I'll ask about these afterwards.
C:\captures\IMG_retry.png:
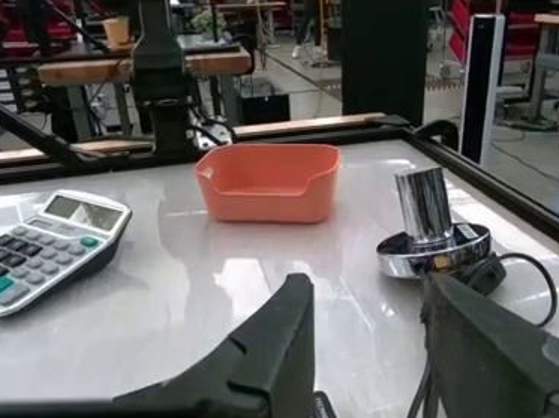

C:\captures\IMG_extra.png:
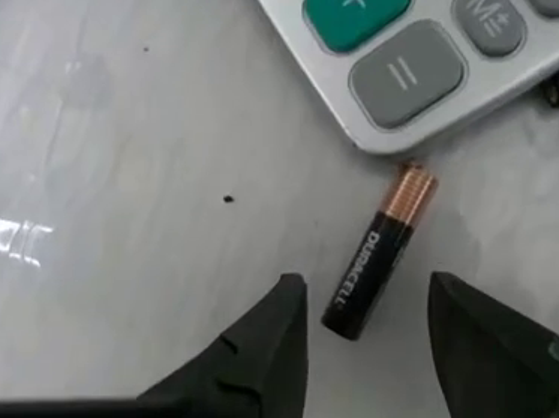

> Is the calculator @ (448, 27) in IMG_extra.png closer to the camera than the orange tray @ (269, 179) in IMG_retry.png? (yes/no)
yes
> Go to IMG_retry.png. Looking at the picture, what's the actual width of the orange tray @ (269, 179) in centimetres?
14.7 cm
